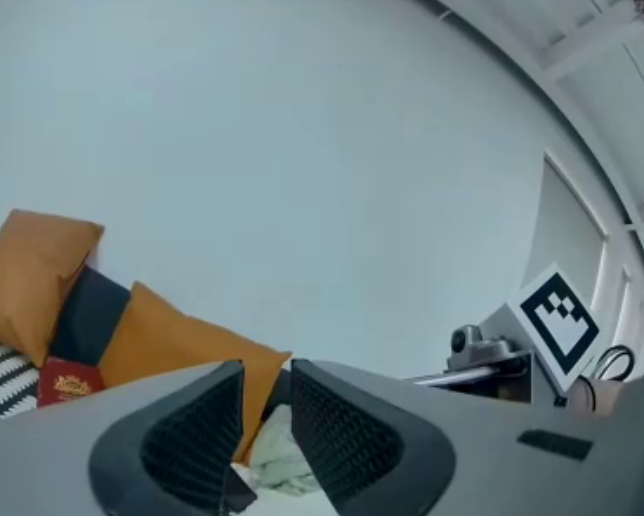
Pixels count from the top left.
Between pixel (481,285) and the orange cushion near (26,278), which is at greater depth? pixel (481,285)
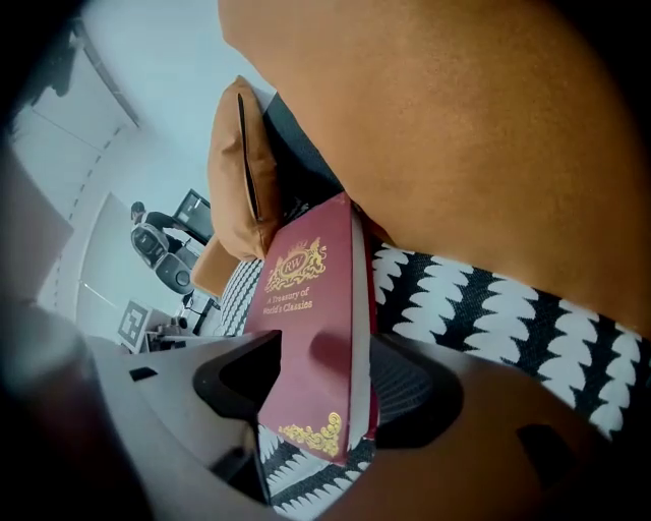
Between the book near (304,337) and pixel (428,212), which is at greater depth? book near (304,337)
